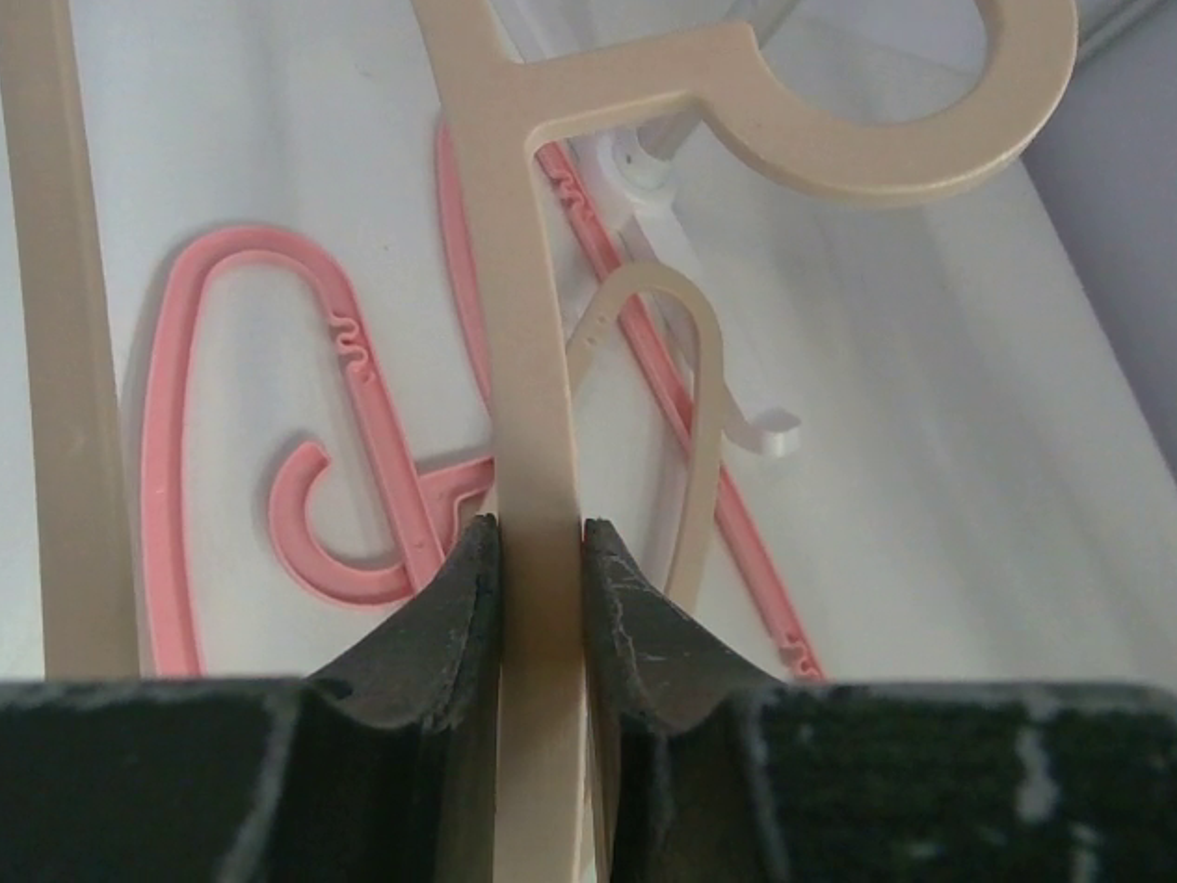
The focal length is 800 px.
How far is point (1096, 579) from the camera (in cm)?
56.0
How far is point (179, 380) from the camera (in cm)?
32.9
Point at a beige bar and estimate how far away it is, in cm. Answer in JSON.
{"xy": [82, 502], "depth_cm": 15.0}
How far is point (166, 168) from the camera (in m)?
0.368
